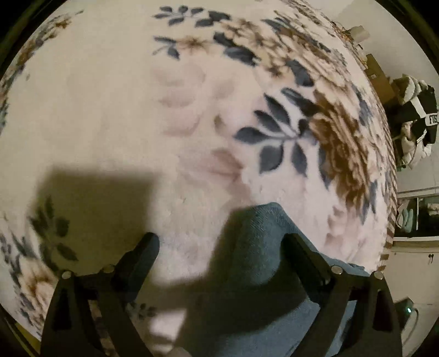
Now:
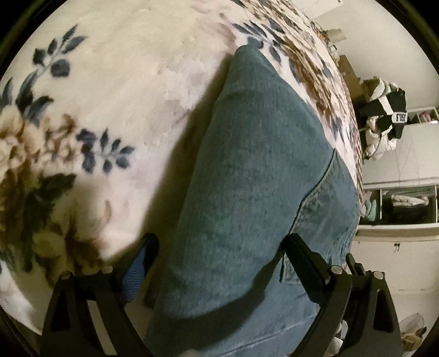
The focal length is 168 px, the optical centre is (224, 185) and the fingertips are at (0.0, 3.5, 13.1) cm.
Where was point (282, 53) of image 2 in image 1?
[310, 144]
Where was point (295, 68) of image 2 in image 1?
[327, 160]
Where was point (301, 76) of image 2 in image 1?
[332, 167]
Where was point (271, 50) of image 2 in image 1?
[295, 155]
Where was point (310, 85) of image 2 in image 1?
[344, 171]
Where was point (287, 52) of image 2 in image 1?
[317, 130]
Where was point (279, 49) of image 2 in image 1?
[307, 137]
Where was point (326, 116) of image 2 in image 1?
[356, 205]
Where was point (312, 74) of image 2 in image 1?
[348, 141]
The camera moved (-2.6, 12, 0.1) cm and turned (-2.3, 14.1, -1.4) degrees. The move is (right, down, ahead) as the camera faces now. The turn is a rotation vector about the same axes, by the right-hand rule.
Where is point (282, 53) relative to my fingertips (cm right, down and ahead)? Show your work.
Match in image 1: (310, 144)
Lens distortion: too large to triangulate
Estimated depth ≈ 14.7 cm
Right of the camera ≈ 7.1 cm
Down from the camera ≈ -16.0 cm
Offset = (right, down, depth) − fingertips = (7.1, -16.0, 14.7) − (0.0, 3.5, 13.1) = (7.1, -19.5, 1.6) cm
Between the fingers? no
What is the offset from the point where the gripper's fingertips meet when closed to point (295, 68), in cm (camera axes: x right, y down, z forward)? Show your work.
Match in image 1: (327, 160)
Lens distortion: too large to triangulate
Estimated depth ≈ 16.0 cm
Right of the camera ≈ 9.1 cm
Down from the camera ≈ -14.9 cm
Offset = (right, down, depth) − fingertips = (9.1, -14.9, 16.0) − (0.0, 3.5, 13.1) = (9.1, -18.4, 2.9) cm
Between the fingers? no
